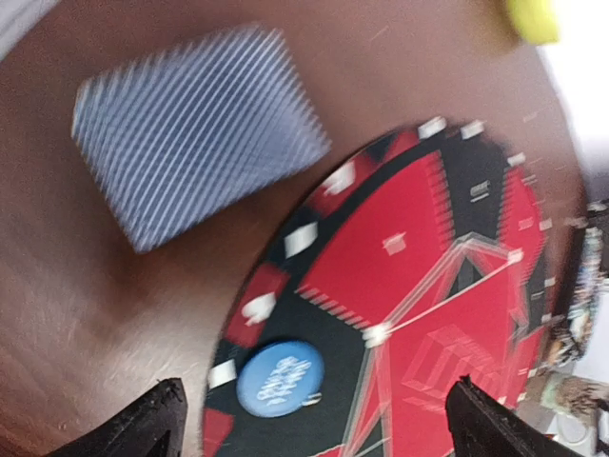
- Measure how far point (198, 231) and point (123, 313) are from each other.
[A] 5.4 cm
[B] 3.5 cm
- [A] 5.4 cm
- Measure how far point (133, 185) and point (273, 418) are from each other.
[A] 4.8 cm
[B] 15.2 cm
[C] 8.5 cm
[D] 2.7 cm
- [B] 15.2 cm
- Measure how far point (500, 358) and point (501, 253) are from each other.
[A] 13.4 cm
[B] 23.9 cm
- [A] 13.4 cm
- distance camera point (123, 313)
[A] 13.0 cm
[B] 23.9 cm
[C] 44.0 cm
[D] 81.0 cm
- [A] 13.0 cm
